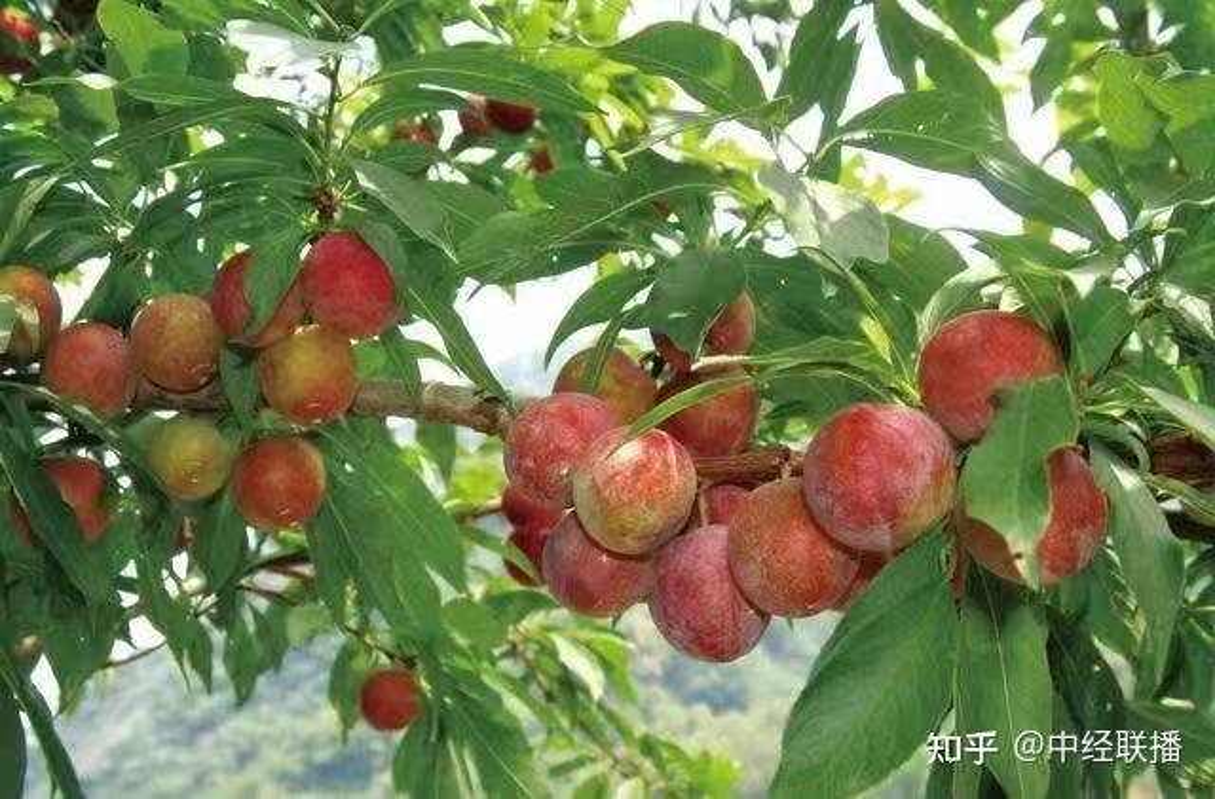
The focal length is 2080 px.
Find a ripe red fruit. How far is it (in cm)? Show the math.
Pixel: (879, 477)
Edge pixels: (811, 509), (948, 441)
Span in the image = sqrt((948 - 811)^2 + (509 - 441)^2) = 153 px
Actual span ≈ 4.9 cm
Distance from the camera = focal length * actual span / span in the image = 2080 * 4.9 / 153 = 66.6 cm
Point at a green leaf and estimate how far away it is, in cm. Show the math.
Pixel: (1143, 558)
Edge pixels: (1100, 445), (1162, 678)
Span in the image = sqrt((1162 - 1100)^2 + (678 - 445)^2) = 241 px
Actual span ≈ 7.6 cm
Distance from the camera = focal length * actual span / span in the image = 2080 * 7.6 / 241 = 65.6 cm
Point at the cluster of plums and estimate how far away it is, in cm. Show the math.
Pixel: (783, 524)
Edge pixels: (509, 519), (1073, 450)
Span in the image = sqrt((1073 - 509)^2 + (519 - 450)^2) = 568 px
Actual span ≈ 19.2 cm
Distance from the camera = focal length * actual span / span in the image = 2080 * 19.2 / 568 = 70.3 cm
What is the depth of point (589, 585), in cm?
75.3
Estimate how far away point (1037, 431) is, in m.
0.60
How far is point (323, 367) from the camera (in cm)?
85.7
